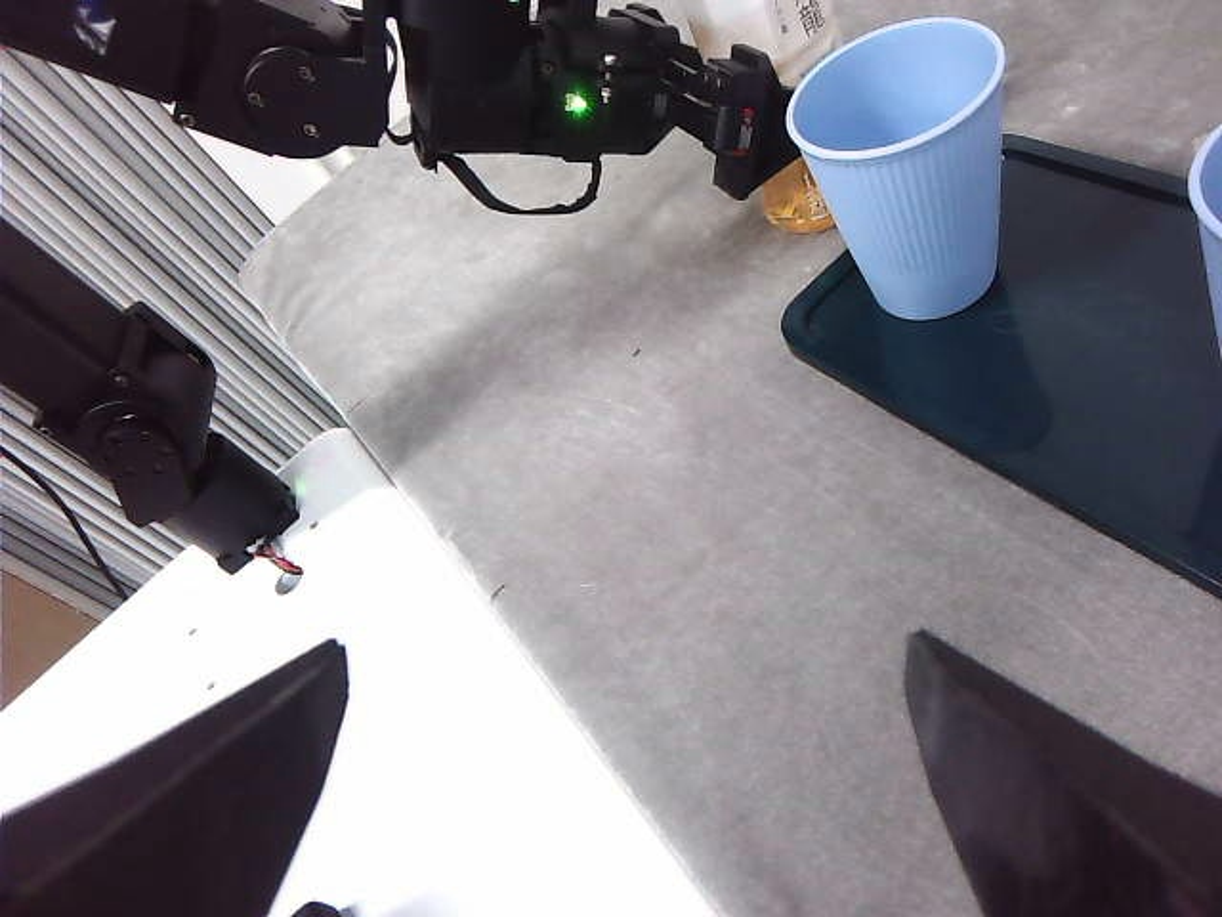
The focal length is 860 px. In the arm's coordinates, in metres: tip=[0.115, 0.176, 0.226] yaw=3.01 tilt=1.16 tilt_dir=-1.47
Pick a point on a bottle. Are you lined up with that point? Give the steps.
Bottle: at (795, 33)
Going straight down, the gripper lands: below the picture
Error right in the picture ≈ 0.041 m
Error up in the picture ≈ 0.360 m
Picture right, in the arm's axes = (cos(yaw), sin(yaw)) = (cos(3.01), sin(3.01)) = (-0.991, 0.131)
Picture up, in the arm's axes = (-sin(yaw), cos(yaw)) = (-0.131, -0.991)
Move = error right × picture right + error up × picture up = 0.041 × (-0.991, 0.131) + 0.360 × (-0.131, -0.991) = (-0.088, -0.351) m
Goal = tip + move = (0.115, 0.176) + (-0.088, -0.351) = (0.027, -0.175) m
Length of the move = √((-0.088)² + (-0.351)²) = 0.362 m
Lined up (within 0.02 m)? 0.362 ≥ 0.02, so no
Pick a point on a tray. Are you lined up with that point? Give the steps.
Tray: at (1075, 381)
Going straight down, the gripper lands: below the picture
Error right in the picture ≈ 0.102 m
Error up in the picture ≈ 0.201 m
Picture right, in the arm's axes = (cos(yaw), sin(yaw)) = (cos(3.01), sin(3.01)) = (-0.991, 0.131)
Picture up, in the arm's axes = (-sin(yaw), cos(yaw)) = (-0.131, -0.991)
Move = error right × picture right + error up × picture up = 0.102 × (-0.991, 0.131) + 0.201 × (-0.131, -0.991) = (-0.127, -0.186) m
Goal = tip + move = (0.115, 0.176) + (-0.127, -0.186) = (-0.012, -0.010) m
Length of the move = √((-0.127)² + (-0.186)²) = 0.225 m
Lined up (within 0.02 m)? 0.225 ≥ 0.02, so no
